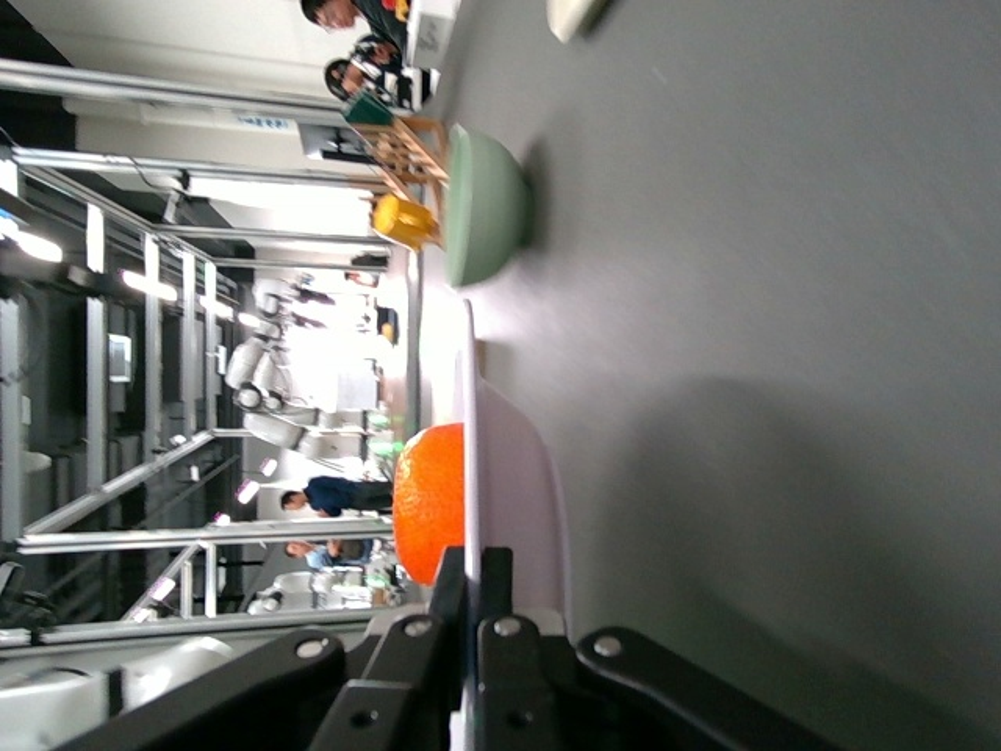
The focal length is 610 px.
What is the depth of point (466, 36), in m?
0.844
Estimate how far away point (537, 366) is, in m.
0.456
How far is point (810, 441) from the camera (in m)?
0.175
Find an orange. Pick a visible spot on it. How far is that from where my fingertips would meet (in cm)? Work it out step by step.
Where the fingertips would meet: at (465, 598), depth ≈ 16.4 cm
Orange: at (429, 485), depth ≈ 21.9 cm
Forward = object depth - fingertip depth = 21.9 - 16.4 = 5.5 cm
Right of the fingertips ≈ -1.7 cm
Down from the fingertips ≈ -2.1 cm
Total distance = √(forward² + right² + down²) = √(5.5² + (-1.7)² + (-2.1)²) = 6.1 cm
